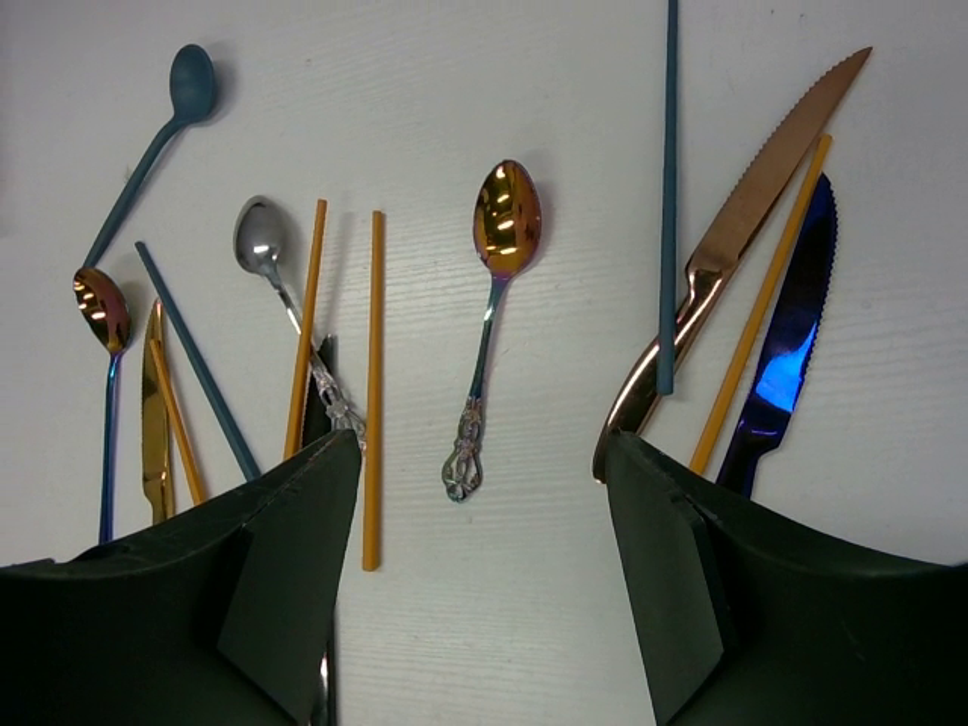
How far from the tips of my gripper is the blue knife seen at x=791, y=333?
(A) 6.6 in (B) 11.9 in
A
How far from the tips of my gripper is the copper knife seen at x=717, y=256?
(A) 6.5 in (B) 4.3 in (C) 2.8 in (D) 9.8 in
A
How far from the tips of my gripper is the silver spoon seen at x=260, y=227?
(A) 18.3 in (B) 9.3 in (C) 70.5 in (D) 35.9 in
B
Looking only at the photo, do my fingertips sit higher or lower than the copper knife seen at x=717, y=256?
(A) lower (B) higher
A
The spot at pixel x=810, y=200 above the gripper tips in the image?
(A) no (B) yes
B
